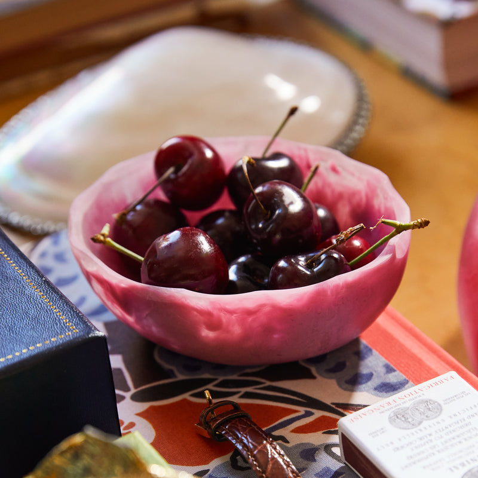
Give the 3D distance separating the cluster of cherries seen at column 238, row 233 and the dark red cherry seen at column 186, row 262. Report lengths in cm. Return JSON.
Answer: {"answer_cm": 4.4}
Determine the physical width of the cluster of cherries seen at column 238, row 233. Report lengths in cm. Return JSON.
Answer: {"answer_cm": 8.9}
Tell me how wide the dark red cherry seen at column 186, row 262 is. Report lengths in cm. Return JSON.
Answer: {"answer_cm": 2.8}
I need the length of the pink resin bowl seen at column 250, row 310. Report lengths in cm. Return JSON.
Answer: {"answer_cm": 11.1}
